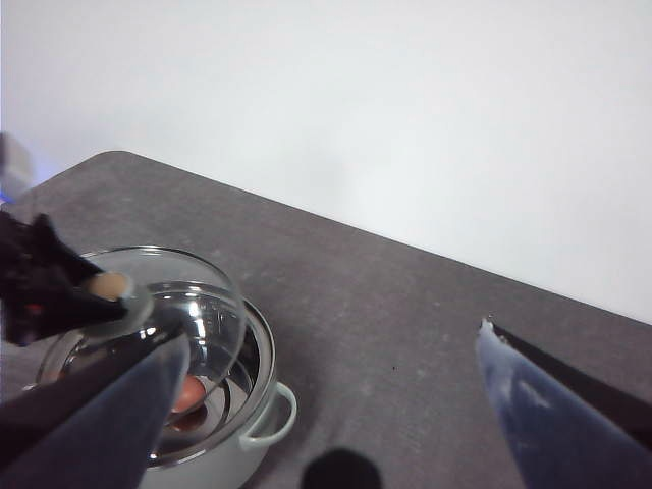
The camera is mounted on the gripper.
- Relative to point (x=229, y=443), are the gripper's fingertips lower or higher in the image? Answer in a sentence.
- The gripper's fingertips are higher in the image.
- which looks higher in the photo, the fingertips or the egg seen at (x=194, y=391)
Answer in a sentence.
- In the photo, the fingertips appear higher than the egg seen at (x=194, y=391).
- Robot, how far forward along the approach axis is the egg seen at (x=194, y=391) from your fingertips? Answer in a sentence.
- The egg seen at (x=194, y=391) lies ahead of the gripper tips, along the gripper axis, by 284 millimetres.
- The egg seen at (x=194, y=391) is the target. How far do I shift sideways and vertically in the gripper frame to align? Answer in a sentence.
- The alignment correction needed for the egg seen at (x=194, y=391) in gripper coordinates is 148 millimetres to the left and 252 millimetres down.
